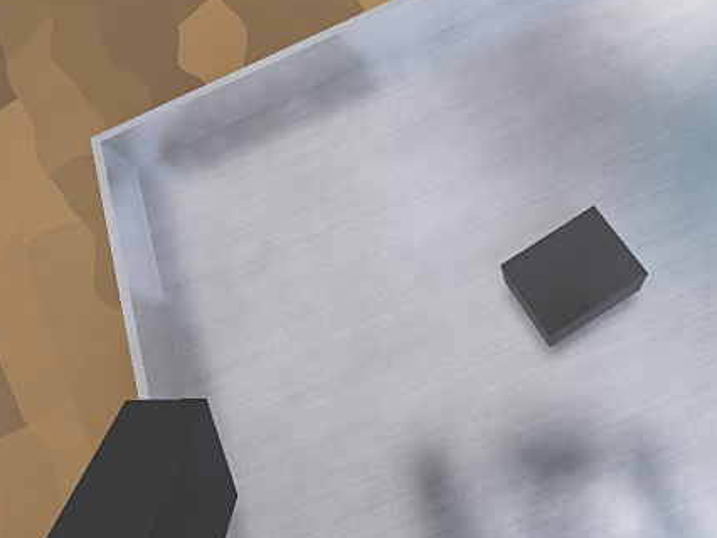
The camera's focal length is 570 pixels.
State the lateral offset of the tray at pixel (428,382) with respect to the gripper tips. Use millimeters.
Answer: left by 9 mm
Closer to the jaws, the spot at pixel (637,165) or is it the block?
(A) the block
(B) the spot at pixel (637,165)
Answer: A
how far away is the tray from the camera in this shot
(A) 95 mm
(B) 170 mm
(C) 53 mm
(D) 304 mm
Answer: B
